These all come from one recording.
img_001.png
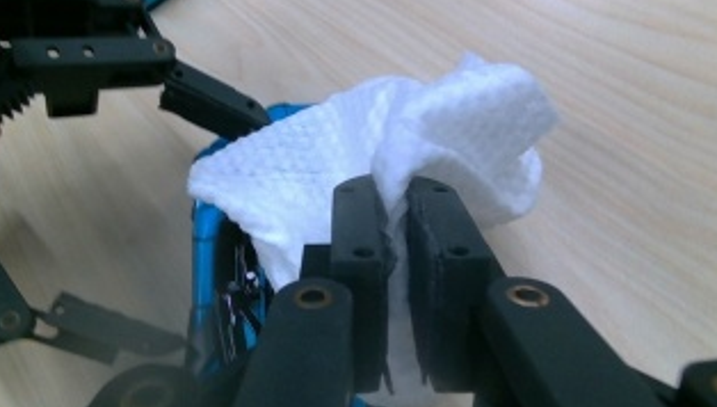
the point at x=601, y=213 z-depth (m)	0.176
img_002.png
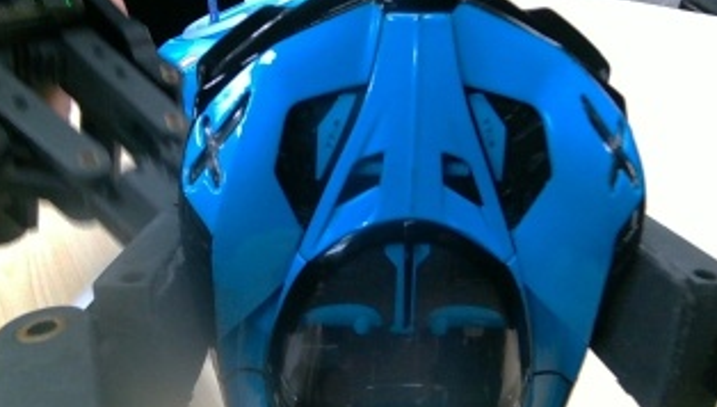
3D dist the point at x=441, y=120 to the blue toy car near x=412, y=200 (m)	0.011
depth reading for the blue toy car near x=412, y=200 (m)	0.063
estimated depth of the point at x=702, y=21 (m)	0.396
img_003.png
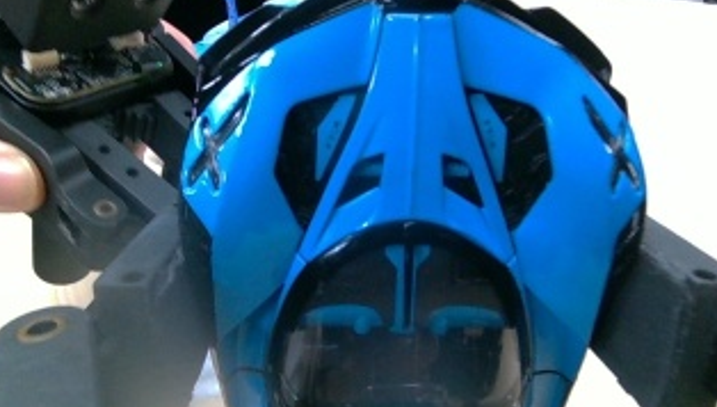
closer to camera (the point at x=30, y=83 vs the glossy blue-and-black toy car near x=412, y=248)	glossy blue-and-black toy car near x=412, y=248
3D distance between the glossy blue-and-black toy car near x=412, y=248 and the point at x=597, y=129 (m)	0.029
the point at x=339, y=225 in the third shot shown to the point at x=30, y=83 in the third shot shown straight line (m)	0.104
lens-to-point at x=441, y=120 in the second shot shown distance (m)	0.061
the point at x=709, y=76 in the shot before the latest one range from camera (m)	0.343
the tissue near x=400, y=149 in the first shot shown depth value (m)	0.095
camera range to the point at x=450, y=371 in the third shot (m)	0.071
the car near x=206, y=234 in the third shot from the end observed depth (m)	0.176
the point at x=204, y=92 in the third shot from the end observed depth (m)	0.176
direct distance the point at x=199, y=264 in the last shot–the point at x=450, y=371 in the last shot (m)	0.039
